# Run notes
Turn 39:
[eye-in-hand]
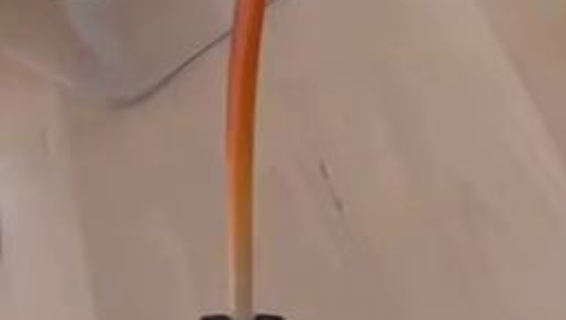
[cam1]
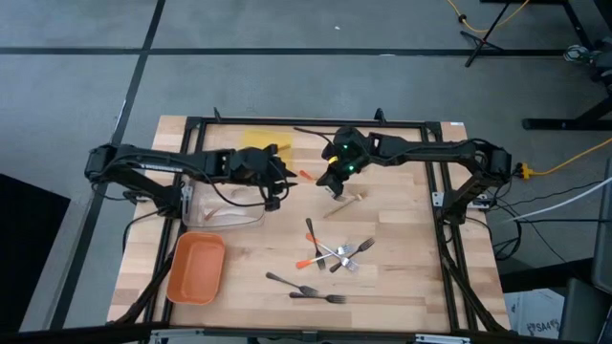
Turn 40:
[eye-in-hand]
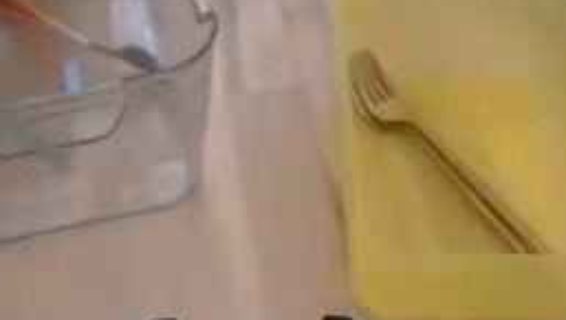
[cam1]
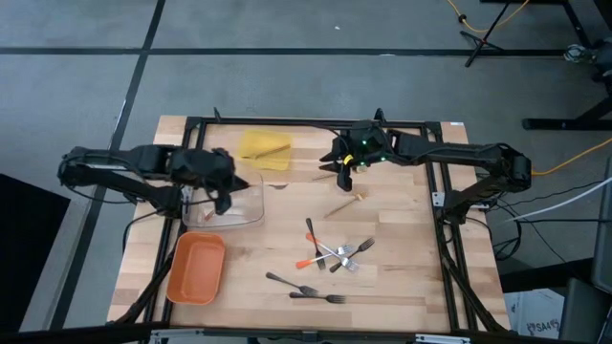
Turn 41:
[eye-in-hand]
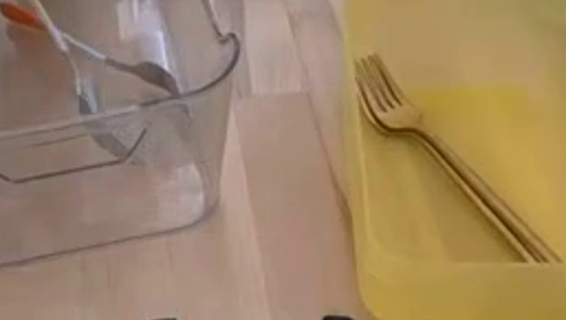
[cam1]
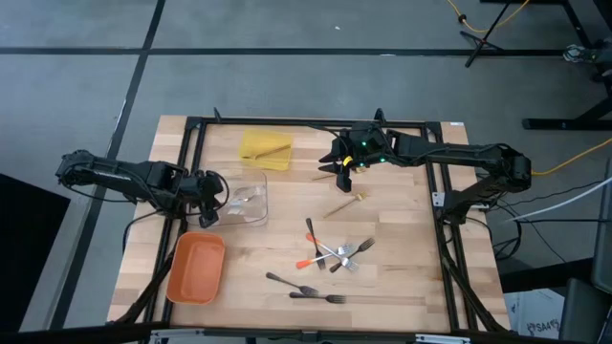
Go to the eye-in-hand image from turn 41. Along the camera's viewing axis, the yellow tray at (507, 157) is 0.425 m out.
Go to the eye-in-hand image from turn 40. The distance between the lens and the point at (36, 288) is 0.349 m.
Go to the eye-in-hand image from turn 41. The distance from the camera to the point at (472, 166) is 0.419 m.
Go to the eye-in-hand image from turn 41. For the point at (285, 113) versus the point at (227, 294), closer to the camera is the point at (227, 294).
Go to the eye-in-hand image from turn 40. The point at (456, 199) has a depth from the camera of 0.400 m.
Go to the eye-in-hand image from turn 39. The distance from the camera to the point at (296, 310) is 0.262 m.
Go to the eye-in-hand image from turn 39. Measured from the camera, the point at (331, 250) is 0.266 m away.
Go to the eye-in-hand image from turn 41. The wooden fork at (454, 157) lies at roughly 0.408 m from the camera.
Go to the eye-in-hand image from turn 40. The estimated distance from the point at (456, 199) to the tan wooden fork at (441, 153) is 0.028 m.
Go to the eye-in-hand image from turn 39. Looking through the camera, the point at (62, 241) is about 0.321 m away.
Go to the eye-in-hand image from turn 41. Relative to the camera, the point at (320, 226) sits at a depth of 0.387 m.
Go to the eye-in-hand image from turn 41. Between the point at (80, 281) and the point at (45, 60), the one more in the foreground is the point at (80, 281).
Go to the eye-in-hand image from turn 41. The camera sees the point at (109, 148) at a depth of 0.313 m.
